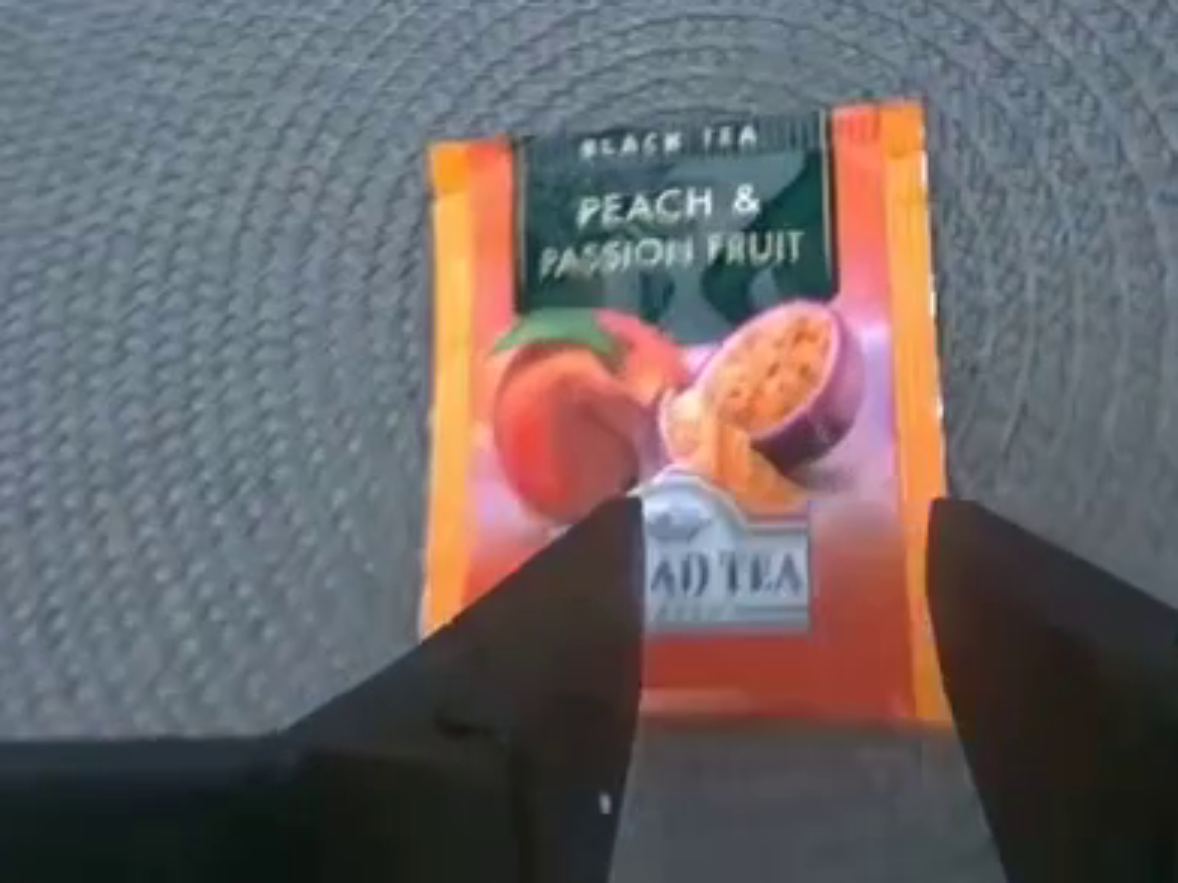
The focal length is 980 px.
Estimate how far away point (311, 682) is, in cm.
12.7
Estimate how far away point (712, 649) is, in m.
0.115
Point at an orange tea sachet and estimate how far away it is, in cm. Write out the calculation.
Location: (688, 354)
Edge pixels: (677, 124), (684, 711)
Size in the image = sqrt((684 - 677)**2 + (711 - 124)**2) = 587 px
Actual size ~ 7.4 cm
Depth = focal length * actual size / size in the image = 980 * 7.4 / 587 = 12.4 cm
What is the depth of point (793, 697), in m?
0.113
